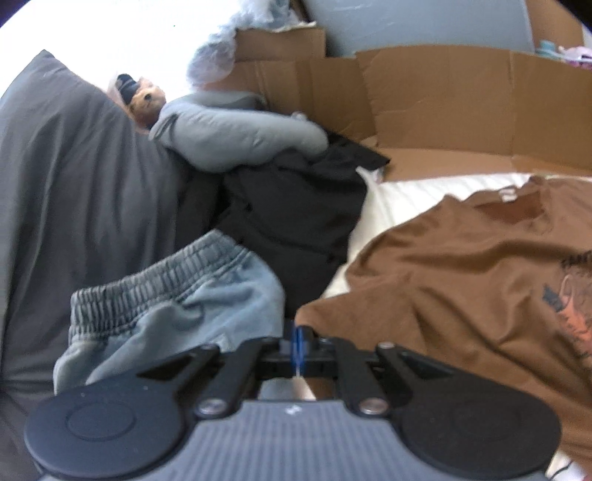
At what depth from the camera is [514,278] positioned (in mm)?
225

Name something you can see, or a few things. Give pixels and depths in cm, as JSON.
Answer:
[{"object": "grey neck pillow", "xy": [237, 133], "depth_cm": 32.3}, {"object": "dark pillow", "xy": [67, 192], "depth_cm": 25.2}, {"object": "black garment", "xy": [292, 218], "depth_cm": 31.4}]

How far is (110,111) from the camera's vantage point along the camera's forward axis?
303mm

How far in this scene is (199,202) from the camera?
361 millimetres

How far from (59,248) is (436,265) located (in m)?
0.453

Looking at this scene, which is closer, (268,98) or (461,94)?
(461,94)

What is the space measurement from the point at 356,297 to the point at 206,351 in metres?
0.110

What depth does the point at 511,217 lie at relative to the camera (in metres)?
0.278

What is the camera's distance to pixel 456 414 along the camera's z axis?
0.050 m

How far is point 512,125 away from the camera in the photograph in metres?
0.346

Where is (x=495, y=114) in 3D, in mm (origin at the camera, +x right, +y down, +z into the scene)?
(374, -269, 353)

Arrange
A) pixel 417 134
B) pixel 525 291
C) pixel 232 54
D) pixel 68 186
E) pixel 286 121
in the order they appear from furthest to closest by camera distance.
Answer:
pixel 417 134 → pixel 232 54 → pixel 286 121 → pixel 68 186 → pixel 525 291

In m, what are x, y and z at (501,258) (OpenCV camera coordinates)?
(0.232, -0.001, 0.244)

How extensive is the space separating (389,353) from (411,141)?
52.9 centimetres

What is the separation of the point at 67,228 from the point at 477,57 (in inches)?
26.65

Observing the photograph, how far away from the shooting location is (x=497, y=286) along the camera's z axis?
23.2cm

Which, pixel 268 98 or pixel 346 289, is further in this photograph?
pixel 268 98

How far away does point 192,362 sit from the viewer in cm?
8.2
